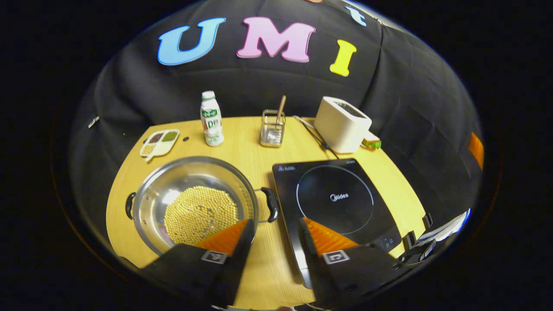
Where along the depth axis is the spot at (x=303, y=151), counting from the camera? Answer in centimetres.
The camera is 45.5 cm from the spot at (x=303, y=151).
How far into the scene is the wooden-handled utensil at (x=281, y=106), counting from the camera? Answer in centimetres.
Looks like 45.1 cm.
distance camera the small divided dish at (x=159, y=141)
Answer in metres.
0.393 m from the camera.
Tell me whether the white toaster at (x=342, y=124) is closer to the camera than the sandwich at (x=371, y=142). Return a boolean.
True
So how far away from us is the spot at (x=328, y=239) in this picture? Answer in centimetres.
8.7 cm from the camera.
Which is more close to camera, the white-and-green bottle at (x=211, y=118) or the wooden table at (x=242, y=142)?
I'd say the white-and-green bottle.
